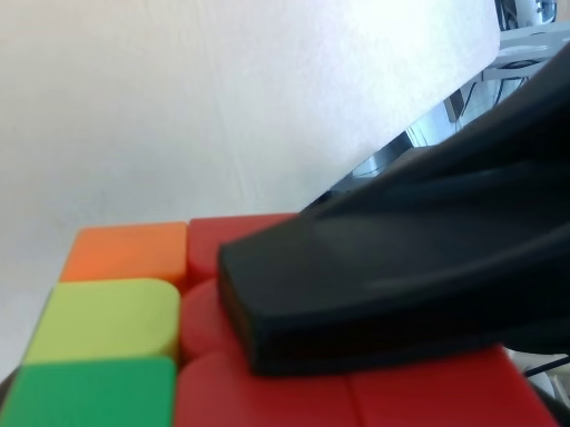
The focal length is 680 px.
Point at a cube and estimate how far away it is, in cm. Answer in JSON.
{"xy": [101, 320], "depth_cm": 9.3}
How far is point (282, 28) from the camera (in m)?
0.53
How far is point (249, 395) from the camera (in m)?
0.08
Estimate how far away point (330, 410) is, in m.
0.07
